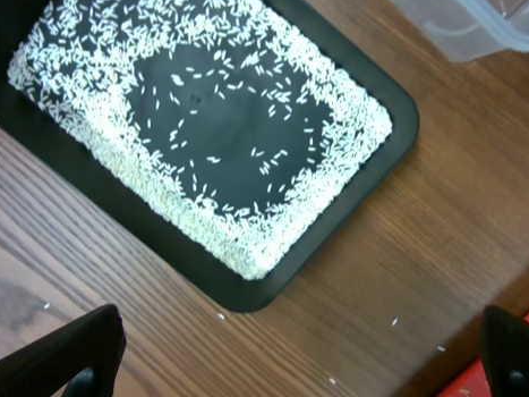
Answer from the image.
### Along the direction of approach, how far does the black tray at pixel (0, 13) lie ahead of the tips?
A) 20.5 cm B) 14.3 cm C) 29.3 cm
A

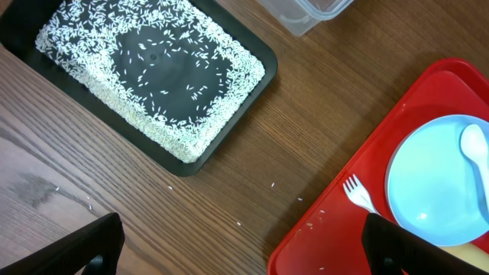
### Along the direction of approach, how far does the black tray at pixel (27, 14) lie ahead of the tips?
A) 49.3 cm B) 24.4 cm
B

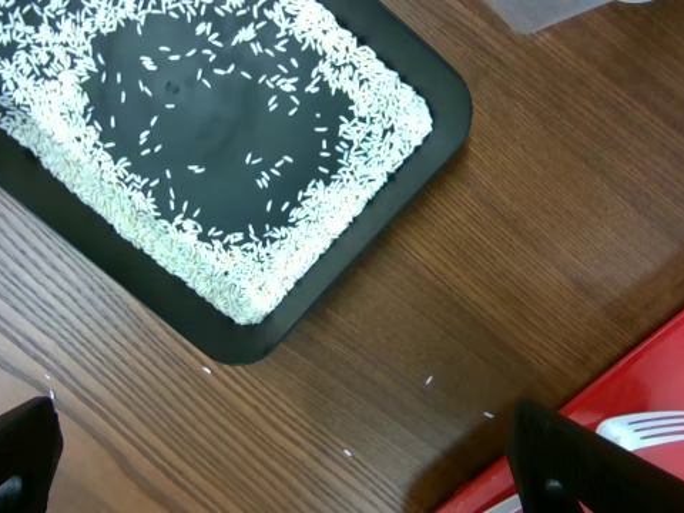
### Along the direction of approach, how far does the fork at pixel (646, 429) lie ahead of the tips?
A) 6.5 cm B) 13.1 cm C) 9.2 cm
B

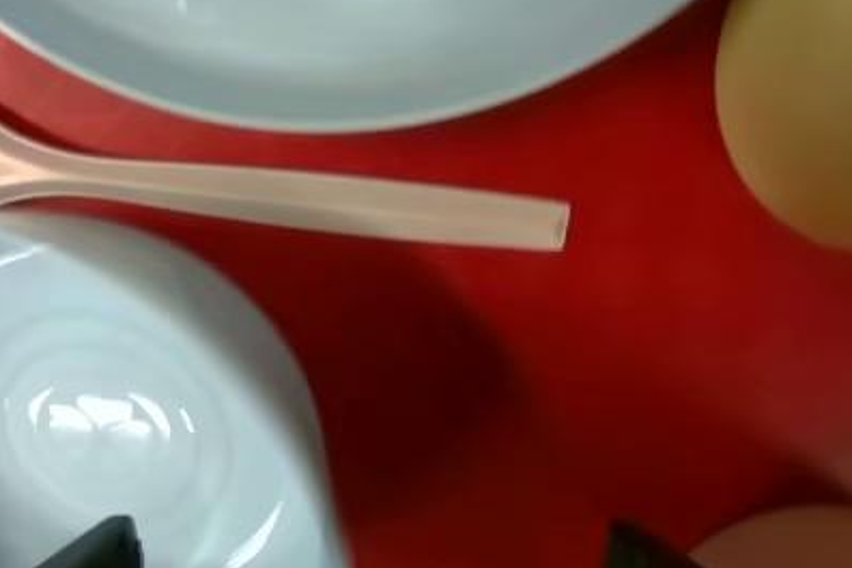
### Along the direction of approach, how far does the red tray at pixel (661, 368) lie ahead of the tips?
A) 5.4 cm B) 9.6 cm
A

